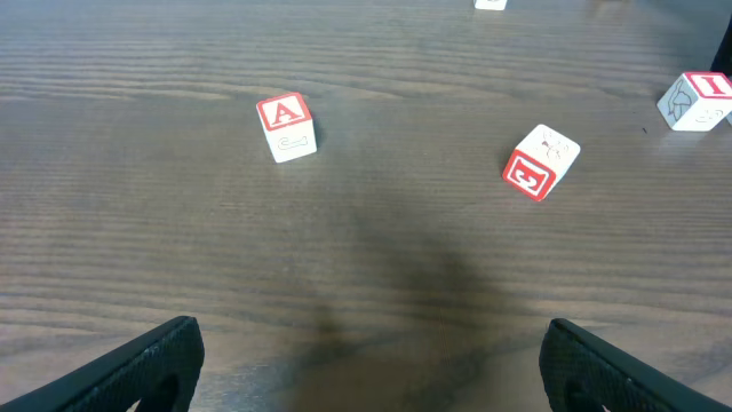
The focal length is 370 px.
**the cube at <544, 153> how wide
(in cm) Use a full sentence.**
To grasp the cube at <544, 153>, the gripper must open about 3.1cm.

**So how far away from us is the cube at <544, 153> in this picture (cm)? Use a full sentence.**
The cube at <544, 153> is at a depth of 22.1cm.

